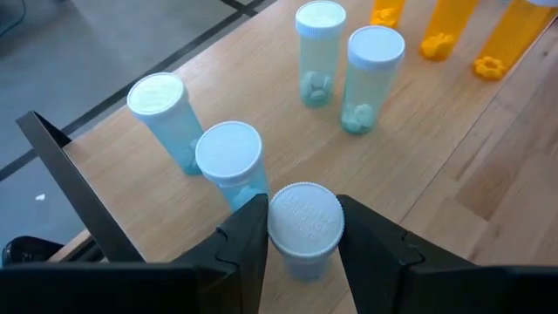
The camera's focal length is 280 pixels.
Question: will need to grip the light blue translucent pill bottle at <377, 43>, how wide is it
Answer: 2.4 cm.

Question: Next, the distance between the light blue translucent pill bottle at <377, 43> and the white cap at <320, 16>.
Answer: 3.3 cm.

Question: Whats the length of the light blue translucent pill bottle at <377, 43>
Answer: 6.0 cm.

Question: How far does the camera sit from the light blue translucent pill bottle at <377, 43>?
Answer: 14.1 cm.

